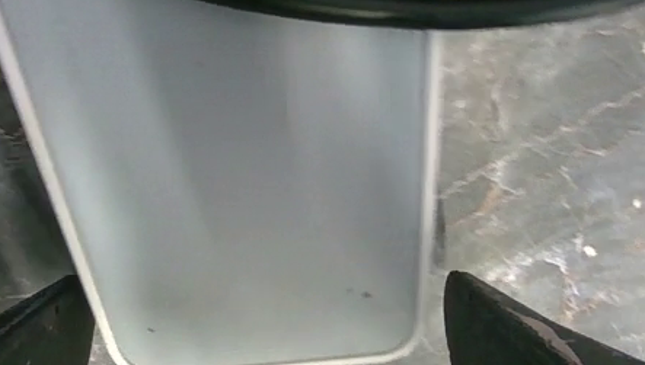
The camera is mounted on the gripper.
Operator: Give me the range from the camera to the point at (638, 242). No need to be exact.
Robot: 159 mm.
Operator: distance camera the point at (459, 42)
No need to be exact.
Robot: 125 mm.
Operator: How much is the distance from the point at (90, 297) to the point at (146, 90)? No need to be exact.
Robot: 50 mm.
Operator: Depth reading at the point at (243, 342)? No need to be exact.
Robot: 135 mm.
